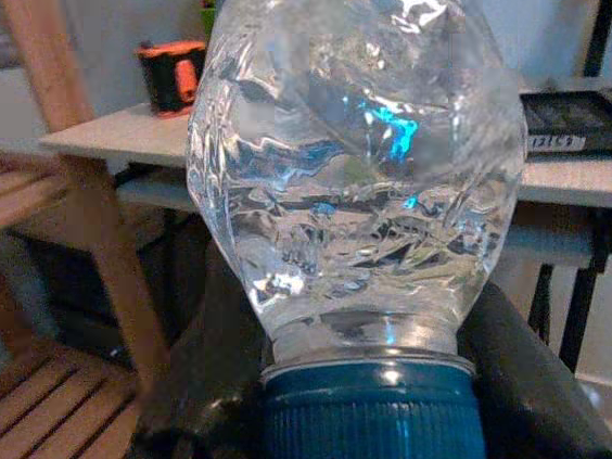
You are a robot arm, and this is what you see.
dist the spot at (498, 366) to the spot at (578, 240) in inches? They're about 15.0 in apart.
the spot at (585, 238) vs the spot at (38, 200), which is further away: The more distant is the spot at (38, 200).
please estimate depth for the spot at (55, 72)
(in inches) Maybe 22.2 in.
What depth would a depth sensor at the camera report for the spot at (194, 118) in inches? It's 3.3 in away.
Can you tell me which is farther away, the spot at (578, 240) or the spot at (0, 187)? Farther: the spot at (0, 187)
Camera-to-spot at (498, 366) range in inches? Maybe 2.4 in.
